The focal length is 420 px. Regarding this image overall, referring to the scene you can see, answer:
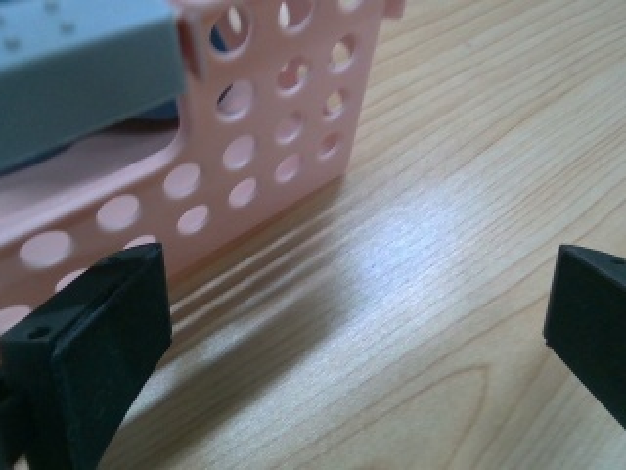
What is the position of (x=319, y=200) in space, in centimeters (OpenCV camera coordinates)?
(0.2, -1.1, 14.2)

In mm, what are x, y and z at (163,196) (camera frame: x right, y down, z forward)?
(-33, -8, 94)

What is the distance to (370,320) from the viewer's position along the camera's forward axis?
0.388ft

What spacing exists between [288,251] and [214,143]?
0.05 metres

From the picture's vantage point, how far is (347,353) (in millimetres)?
113

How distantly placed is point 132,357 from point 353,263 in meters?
0.07

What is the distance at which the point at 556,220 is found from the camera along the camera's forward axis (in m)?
0.14

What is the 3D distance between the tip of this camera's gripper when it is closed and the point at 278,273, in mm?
26

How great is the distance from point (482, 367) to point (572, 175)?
87 millimetres

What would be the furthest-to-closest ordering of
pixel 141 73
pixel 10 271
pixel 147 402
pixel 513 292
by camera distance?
pixel 513 292 → pixel 147 402 → pixel 10 271 → pixel 141 73

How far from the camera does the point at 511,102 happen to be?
0.18 metres

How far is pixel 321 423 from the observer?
4.02 inches

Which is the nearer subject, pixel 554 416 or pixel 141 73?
pixel 141 73

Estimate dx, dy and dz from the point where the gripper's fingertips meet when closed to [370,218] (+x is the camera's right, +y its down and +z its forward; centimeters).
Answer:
(0.7, -1.2, 2.6)

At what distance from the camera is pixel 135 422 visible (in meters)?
0.10

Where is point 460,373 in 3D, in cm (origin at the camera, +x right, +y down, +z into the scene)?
(3.9, 3.6, 11.1)

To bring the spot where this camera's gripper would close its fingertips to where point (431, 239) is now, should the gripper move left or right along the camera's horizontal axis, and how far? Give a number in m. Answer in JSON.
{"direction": "right", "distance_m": 0.026}

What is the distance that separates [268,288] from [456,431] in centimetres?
6.1

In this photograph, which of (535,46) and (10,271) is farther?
(535,46)

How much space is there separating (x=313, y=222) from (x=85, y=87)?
90 mm

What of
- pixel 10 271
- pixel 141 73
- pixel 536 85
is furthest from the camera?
pixel 536 85

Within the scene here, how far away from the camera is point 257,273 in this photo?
125mm

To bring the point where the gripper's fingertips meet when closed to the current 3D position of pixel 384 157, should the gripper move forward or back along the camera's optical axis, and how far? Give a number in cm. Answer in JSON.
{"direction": "forward", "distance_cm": 4.3}

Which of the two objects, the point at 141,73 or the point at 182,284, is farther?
the point at 182,284

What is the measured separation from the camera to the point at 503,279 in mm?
128

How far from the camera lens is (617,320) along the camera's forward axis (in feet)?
0.23
